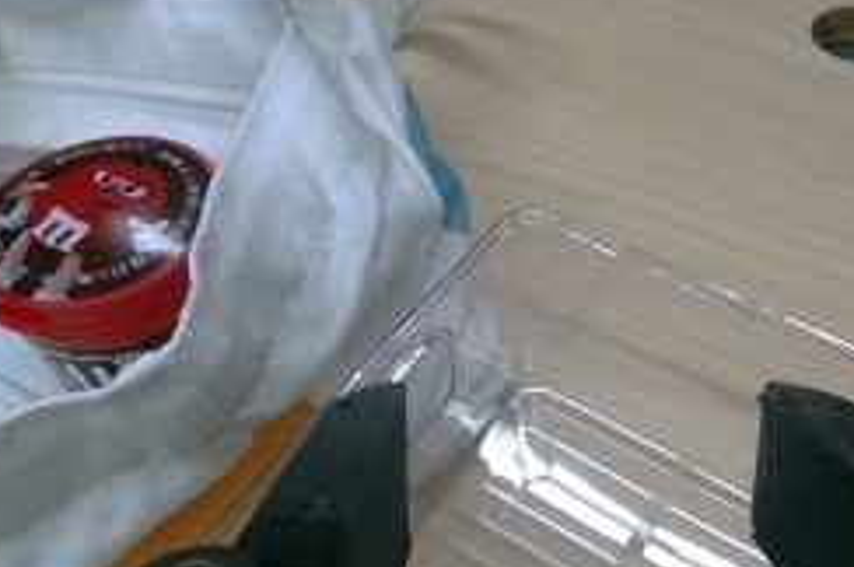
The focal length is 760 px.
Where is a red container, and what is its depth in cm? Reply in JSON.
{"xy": [89, 222], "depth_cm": 18.9}
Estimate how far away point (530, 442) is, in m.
0.244
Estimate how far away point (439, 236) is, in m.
0.201
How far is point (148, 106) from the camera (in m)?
0.267
